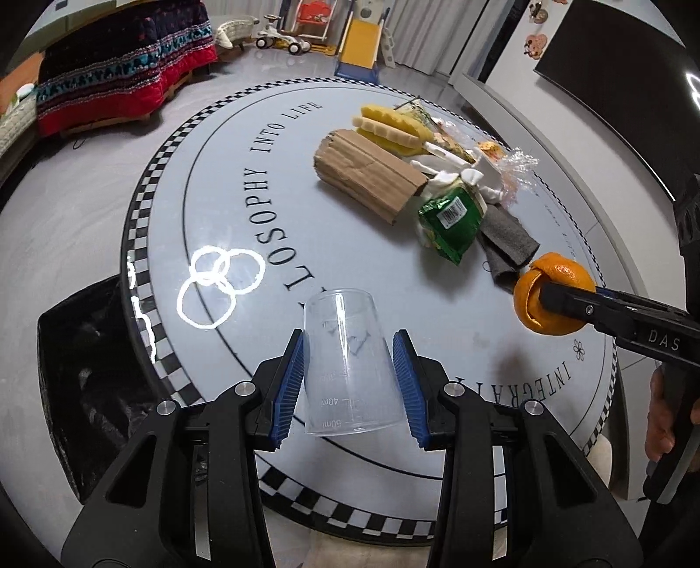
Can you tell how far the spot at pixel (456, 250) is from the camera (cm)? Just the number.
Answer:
21.9
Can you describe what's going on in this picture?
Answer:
A gripper with two jaws is positioned around a clear plastic cup at a round table, while another gripper on the right holds a piece of orange peel. A pile of wrappers and other odds and ends sits on the table. Behind it are children's play items and a sofa-like seat with a patterned cover.
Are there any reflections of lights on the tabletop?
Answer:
Yes, bright ring-shaped reflections show on the left side of the tabletop.
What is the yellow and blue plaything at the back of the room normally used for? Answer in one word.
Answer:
Sliding
